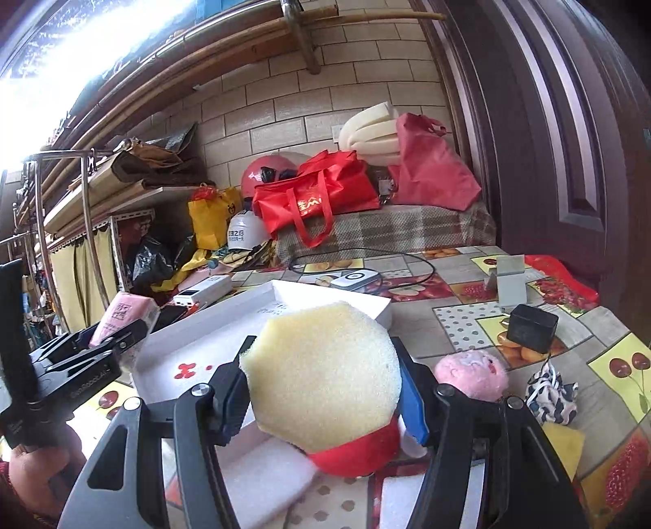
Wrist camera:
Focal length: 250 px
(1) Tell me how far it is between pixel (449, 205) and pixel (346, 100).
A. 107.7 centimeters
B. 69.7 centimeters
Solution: B
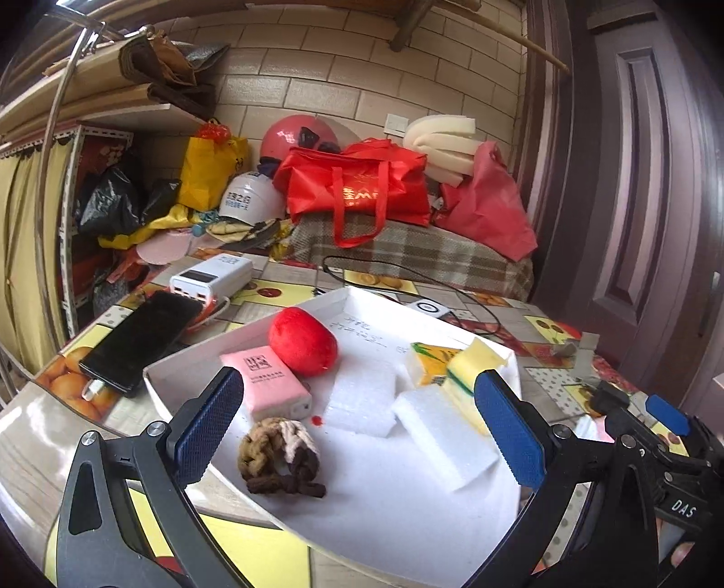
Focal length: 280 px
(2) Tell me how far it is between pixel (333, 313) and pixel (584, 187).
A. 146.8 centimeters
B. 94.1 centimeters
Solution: B
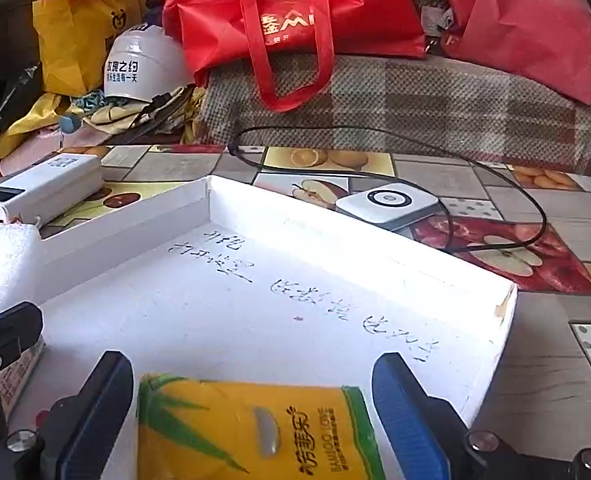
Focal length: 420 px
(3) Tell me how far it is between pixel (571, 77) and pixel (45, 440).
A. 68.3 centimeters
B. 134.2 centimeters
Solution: A
